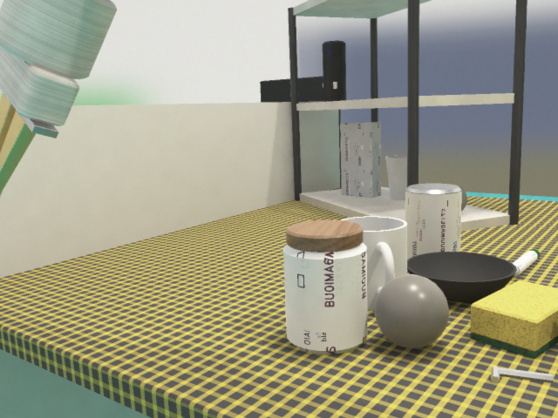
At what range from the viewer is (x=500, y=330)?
0.481m

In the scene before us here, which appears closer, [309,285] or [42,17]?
[42,17]

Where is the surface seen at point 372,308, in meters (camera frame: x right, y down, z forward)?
(0.103, 0.109, 0.589)

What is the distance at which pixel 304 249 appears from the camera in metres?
0.474

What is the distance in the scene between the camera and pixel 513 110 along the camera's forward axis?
3.071ft

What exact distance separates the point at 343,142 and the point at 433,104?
1.281 ft

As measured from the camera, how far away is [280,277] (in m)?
0.721

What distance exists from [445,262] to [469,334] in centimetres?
17.1

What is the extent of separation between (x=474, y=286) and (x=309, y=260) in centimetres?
20.7

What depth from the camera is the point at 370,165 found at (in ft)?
3.968

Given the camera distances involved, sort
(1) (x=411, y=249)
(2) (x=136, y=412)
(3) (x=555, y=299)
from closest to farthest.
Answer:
(3) (x=555, y=299) < (1) (x=411, y=249) < (2) (x=136, y=412)

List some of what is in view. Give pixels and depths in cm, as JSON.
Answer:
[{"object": "bowl", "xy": [463, 272], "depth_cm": 66.6}, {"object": "jar", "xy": [325, 286], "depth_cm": 47.1}, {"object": "hex key", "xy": [519, 374], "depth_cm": 42.8}]

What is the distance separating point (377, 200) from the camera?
3.865 ft

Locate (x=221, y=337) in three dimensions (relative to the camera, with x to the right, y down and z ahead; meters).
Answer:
(-0.057, 0.128, 0.536)

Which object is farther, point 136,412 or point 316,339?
point 136,412

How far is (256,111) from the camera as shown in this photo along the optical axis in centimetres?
119.9

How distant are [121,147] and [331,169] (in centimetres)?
68.8

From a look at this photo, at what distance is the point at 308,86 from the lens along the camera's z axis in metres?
1.955
